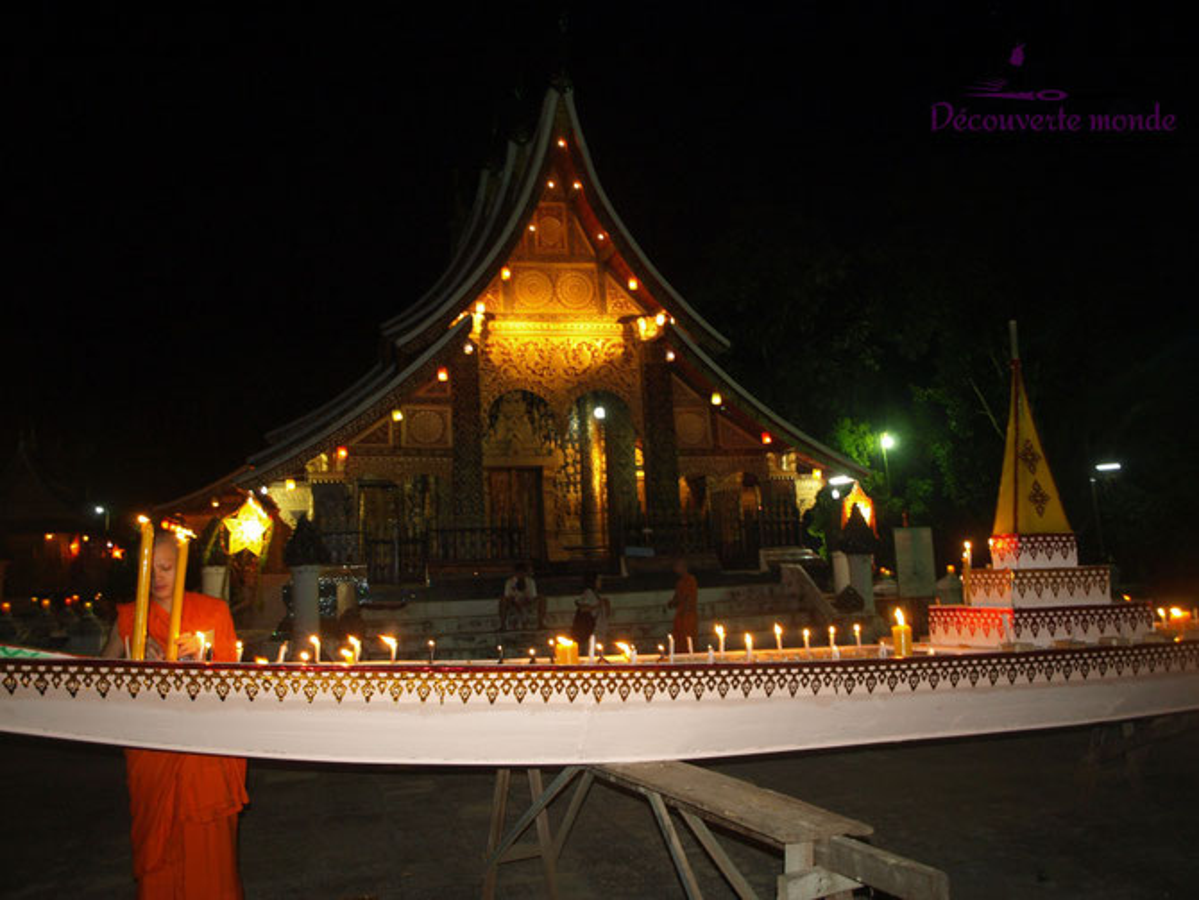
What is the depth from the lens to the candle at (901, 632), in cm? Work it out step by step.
Edge pixels: (899, 608), (903, 657)
True size across the line of sight ~ 28.0 cm
Size in pixels = sqrt((903 - 899)**2 + (657 - 608)**2) = 49 px
Focal length ~ 870 px
Distance from the camera = focal length * true size / size in pixels = 870 * 28.0 / 49 = 497.1 cm
